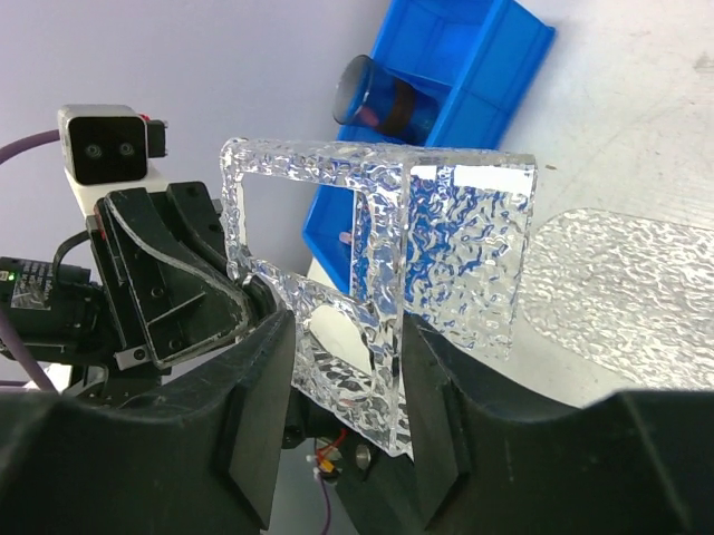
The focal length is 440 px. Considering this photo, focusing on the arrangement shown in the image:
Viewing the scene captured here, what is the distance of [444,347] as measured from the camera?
10.7 cm

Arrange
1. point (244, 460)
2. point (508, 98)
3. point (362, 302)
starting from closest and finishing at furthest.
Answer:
point (244, 460)
point (362, 302)
point (508, 98)

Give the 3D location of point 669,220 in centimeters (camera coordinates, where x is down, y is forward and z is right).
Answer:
(-3.3, 31.6, 23.0)

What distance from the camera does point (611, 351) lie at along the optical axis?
334 mm

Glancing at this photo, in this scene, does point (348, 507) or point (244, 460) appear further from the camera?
point (348, 507)

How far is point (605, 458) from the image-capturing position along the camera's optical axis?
0.037 meters

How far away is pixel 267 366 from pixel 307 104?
0.704m

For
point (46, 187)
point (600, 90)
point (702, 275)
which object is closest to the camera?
point (702, 275)

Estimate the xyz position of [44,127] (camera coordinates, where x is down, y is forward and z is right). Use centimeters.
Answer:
(-18.8, 58.9, -42.2)

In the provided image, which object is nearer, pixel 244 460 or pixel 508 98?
pixel 244 460

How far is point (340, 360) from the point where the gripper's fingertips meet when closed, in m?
0.016

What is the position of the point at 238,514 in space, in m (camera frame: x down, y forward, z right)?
(0.046, 0.081, -0.022)

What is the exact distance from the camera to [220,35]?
644mm

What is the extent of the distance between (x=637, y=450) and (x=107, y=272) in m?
0.265

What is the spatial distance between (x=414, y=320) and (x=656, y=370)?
0.269 m

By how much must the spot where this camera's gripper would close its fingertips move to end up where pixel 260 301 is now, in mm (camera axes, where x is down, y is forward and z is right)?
(-3, 40, -38)

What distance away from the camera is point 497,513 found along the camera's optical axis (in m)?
0.061

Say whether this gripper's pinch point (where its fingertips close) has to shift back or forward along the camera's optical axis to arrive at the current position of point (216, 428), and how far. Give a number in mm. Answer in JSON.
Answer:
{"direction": "back", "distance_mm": 82}

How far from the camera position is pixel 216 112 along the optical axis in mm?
682

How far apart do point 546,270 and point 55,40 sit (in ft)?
2.152

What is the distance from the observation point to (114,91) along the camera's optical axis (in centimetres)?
61.2

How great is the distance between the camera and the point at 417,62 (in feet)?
1.885

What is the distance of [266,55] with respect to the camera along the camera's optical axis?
0.682 metres

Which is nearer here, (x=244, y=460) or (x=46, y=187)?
(x=244, y=460)

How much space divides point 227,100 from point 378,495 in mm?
603

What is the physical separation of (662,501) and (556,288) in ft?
1.259

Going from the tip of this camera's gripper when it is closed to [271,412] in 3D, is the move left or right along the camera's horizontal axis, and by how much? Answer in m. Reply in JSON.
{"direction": "left", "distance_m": 0.018}
